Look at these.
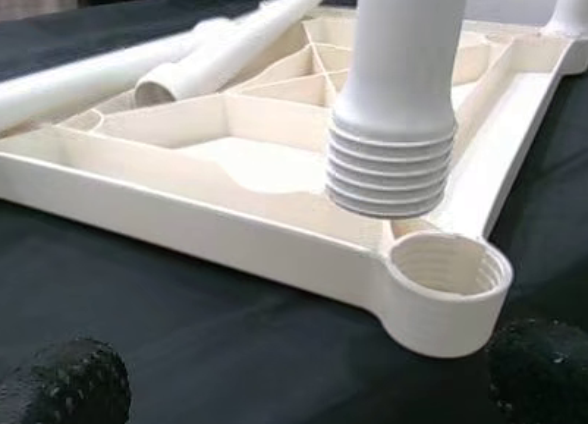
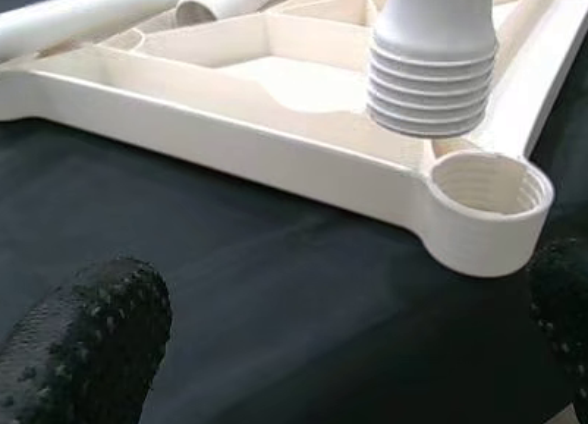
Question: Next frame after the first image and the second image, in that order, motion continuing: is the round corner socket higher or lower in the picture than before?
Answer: Higher.

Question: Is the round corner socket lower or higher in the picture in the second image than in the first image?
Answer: Higher.

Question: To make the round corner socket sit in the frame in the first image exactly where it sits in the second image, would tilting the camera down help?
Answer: Yes.

